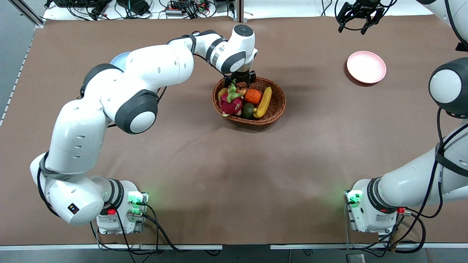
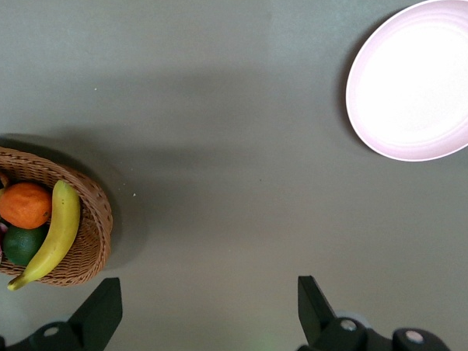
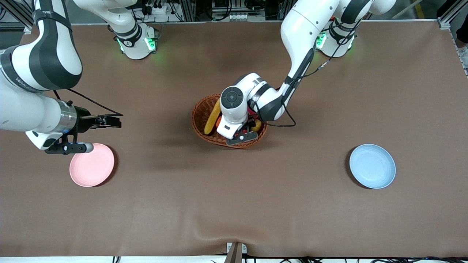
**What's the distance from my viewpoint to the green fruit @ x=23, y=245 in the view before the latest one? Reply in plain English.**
I'd estimate 0.487 m.

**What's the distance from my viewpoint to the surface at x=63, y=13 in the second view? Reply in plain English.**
About 0.414 m.

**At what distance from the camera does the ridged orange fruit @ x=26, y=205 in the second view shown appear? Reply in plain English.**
Its depth is about 0.454 m.

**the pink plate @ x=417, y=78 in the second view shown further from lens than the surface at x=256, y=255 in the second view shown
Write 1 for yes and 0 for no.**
0

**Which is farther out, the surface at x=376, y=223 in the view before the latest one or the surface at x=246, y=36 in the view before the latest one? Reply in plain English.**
The surface at x=376, y=223 in the view before the latest one, by depth.

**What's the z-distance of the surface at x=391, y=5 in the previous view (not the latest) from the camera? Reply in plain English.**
0.367 m or so.

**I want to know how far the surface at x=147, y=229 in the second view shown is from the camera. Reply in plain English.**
Around 0.534 m.

